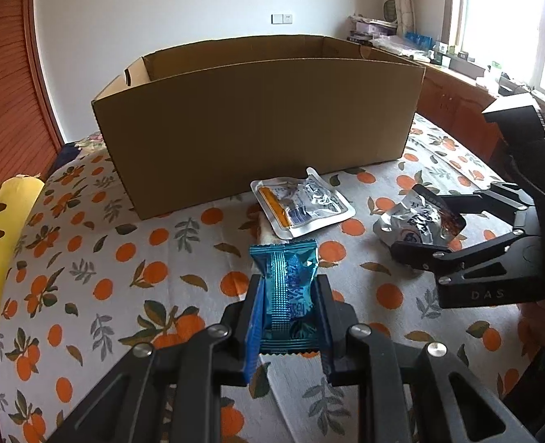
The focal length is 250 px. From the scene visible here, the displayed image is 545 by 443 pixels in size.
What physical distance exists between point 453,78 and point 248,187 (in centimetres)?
147.2

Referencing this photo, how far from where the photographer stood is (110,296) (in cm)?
16.4

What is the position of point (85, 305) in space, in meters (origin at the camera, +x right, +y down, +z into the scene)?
(-0.155, 0.068, 0.156)

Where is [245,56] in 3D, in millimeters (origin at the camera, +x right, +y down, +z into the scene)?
(-47, -258, 334)

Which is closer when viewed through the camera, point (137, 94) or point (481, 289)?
point (481, 289)

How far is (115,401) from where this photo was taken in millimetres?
49

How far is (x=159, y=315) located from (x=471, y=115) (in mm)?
1537

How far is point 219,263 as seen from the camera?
0.612 ft

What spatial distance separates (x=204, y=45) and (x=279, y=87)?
0.777ft

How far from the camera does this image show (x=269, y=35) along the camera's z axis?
32.0cm

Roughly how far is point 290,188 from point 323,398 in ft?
0.537

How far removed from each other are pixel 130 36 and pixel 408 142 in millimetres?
1977

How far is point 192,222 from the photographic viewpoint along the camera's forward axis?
217 millimetres

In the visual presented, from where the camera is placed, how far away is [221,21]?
4.622 ft

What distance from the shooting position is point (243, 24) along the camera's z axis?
1.471 meters

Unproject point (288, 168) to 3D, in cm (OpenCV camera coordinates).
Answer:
(1.5, -5.0, 23.6)

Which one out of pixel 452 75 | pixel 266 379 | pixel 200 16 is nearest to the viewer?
pixel 266 379

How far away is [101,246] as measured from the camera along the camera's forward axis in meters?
0.199

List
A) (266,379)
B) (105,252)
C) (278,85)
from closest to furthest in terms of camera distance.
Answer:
(266,379)
(278,85)
(105,252)

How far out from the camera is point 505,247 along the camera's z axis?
0.348 feet

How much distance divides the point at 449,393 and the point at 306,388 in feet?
0.320

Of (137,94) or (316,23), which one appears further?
(316,23)

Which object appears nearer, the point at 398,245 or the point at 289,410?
the point at 289,410
